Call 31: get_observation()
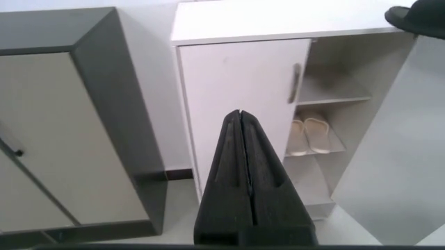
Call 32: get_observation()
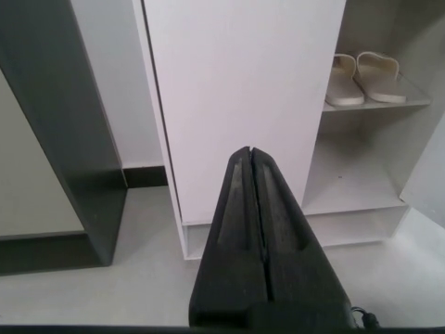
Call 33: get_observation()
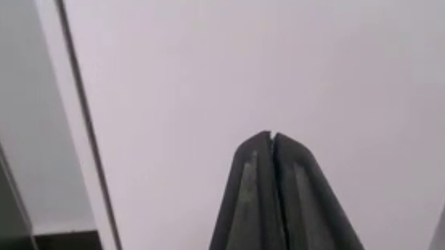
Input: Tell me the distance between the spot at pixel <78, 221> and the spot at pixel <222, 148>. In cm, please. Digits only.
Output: 47.4
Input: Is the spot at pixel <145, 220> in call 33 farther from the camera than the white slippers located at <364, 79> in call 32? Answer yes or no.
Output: No.
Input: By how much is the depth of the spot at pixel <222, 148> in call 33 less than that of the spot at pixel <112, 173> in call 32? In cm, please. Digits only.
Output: 42.7
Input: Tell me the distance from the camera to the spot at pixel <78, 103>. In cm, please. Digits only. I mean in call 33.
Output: 28.8
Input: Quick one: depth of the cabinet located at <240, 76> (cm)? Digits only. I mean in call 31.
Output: 43.9
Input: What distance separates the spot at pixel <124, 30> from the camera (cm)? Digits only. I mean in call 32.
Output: 62.1
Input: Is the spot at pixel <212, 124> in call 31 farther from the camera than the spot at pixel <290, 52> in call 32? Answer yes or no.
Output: Yes.
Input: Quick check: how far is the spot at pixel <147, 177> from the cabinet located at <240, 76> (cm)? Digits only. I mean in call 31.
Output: 50.4
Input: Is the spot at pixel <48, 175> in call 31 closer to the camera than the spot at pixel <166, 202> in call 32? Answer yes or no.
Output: Yes.
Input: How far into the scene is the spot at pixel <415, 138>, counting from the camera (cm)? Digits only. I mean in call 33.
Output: 34.0
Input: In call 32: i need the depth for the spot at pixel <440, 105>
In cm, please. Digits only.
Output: 52.3
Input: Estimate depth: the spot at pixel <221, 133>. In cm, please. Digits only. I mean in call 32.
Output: 47.3
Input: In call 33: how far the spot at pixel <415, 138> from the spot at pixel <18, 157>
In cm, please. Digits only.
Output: 49.5
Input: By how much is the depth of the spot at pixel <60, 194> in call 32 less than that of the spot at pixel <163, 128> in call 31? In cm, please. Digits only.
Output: 35.2
